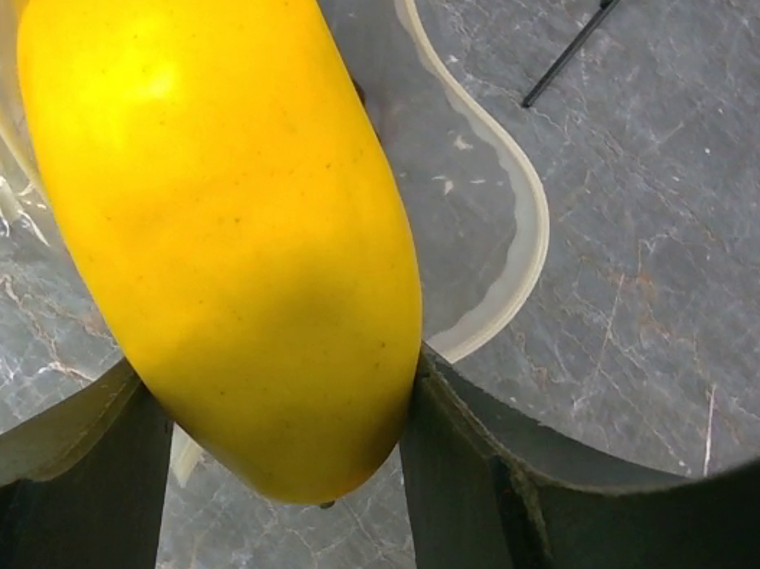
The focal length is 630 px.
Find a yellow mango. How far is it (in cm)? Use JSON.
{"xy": [219, 189], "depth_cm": 8.9}
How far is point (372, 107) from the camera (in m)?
0.332
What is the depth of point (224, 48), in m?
0.086
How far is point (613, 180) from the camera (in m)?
0.355
